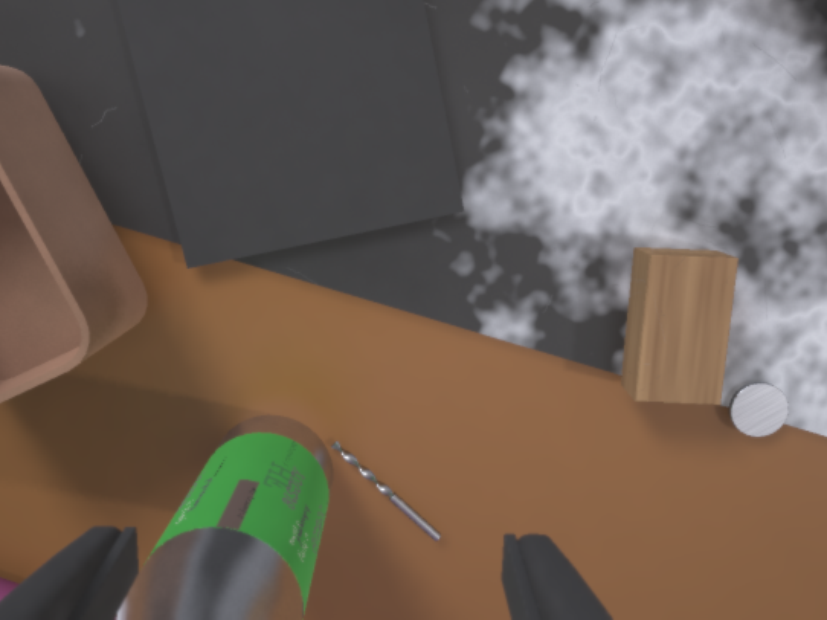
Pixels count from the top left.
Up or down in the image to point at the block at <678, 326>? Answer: Up
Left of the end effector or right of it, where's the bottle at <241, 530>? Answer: Left
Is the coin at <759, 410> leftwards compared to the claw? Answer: No
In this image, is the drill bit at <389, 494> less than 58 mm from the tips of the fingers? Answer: No
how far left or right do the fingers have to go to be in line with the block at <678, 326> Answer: 103 mm right
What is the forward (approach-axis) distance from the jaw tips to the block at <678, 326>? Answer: 94 mm
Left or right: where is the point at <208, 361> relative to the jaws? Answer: Left
